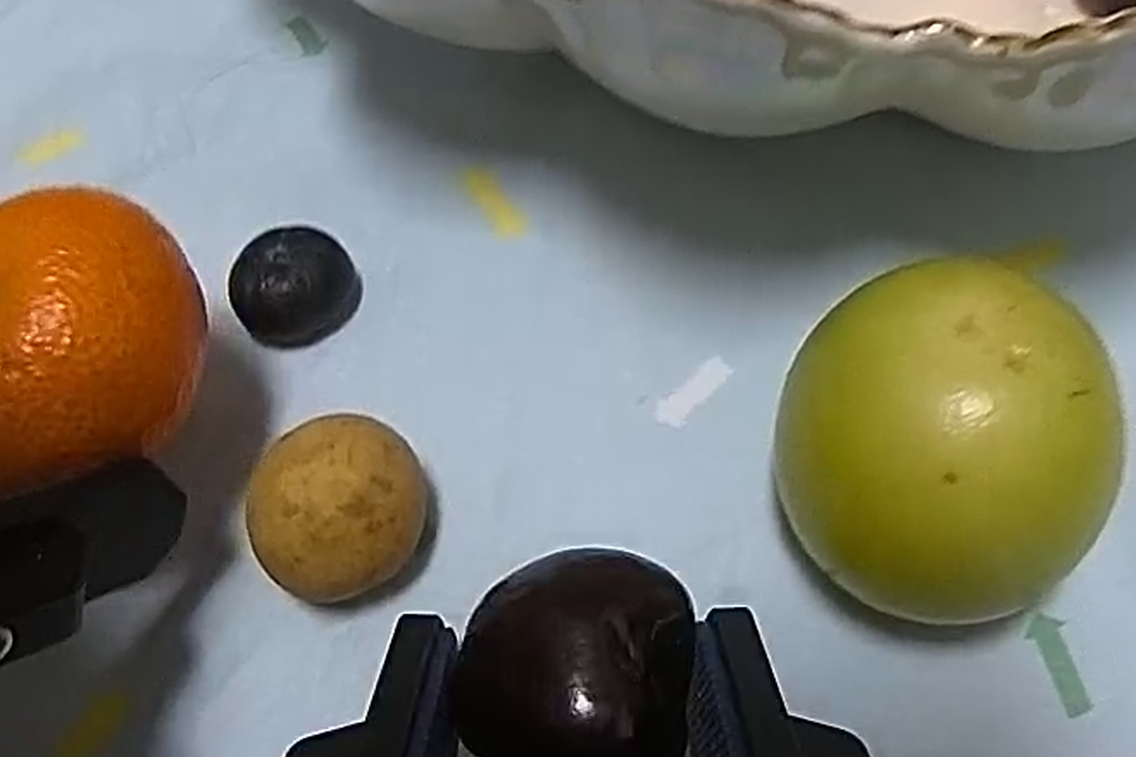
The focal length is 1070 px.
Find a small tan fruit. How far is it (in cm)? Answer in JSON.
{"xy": [337, 511], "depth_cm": 14.2}
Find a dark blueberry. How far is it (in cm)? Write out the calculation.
Position in the image: (293, 287)
Edge pixels: (239, 317), (349, 254)
Size in pixels = sqrt((349 - 239)^2 + (317 - 254)^2) = 127 px
Actual size ≈ 2.2 cm
Distance = focal length * actual size / size in pixels = 1070 * 2.2 / 127 = 18.5 cm
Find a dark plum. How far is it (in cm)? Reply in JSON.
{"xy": [578, 700], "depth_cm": 10.7}
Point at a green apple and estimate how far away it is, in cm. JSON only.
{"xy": [948, 459], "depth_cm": 11.6}
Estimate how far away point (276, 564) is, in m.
0.145
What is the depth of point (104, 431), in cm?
13.2
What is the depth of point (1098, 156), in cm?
17.8
